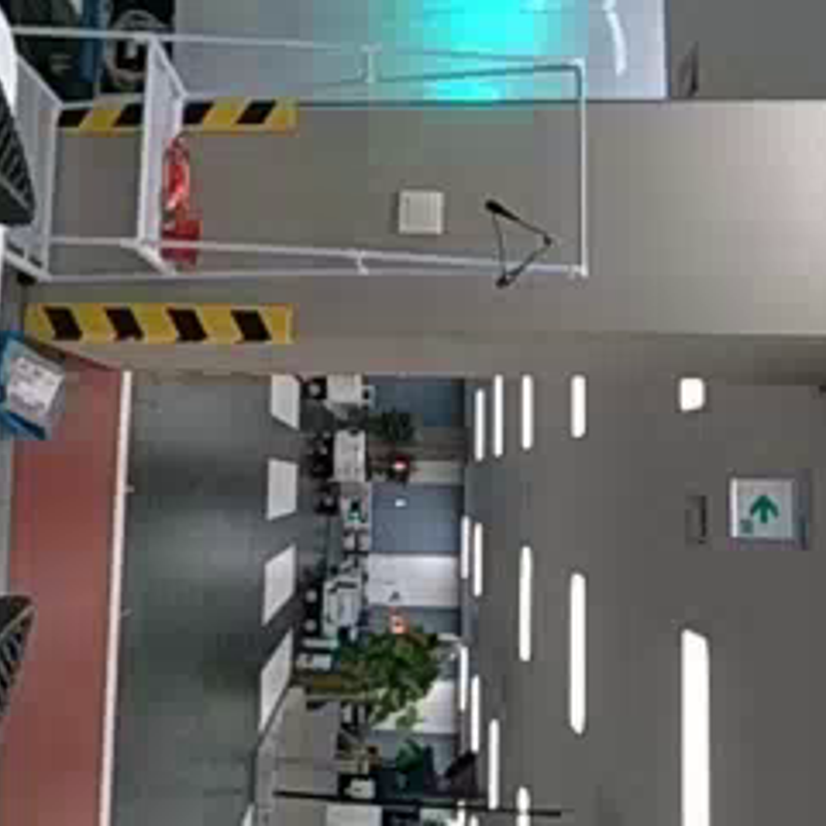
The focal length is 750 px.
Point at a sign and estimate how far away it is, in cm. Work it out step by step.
Position in the image: (765, 497)
Opposite edges: (731, 511), (800, 511)
Size in pixels = 800 - 731 = 69 px
True size ~ 25.6 cm
Depth = focal length * true size / size in pixels = 750 * 25.6 / 69 = 278.3 cm
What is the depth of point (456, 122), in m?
2.144
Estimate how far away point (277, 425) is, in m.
7.140
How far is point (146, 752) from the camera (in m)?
3.596
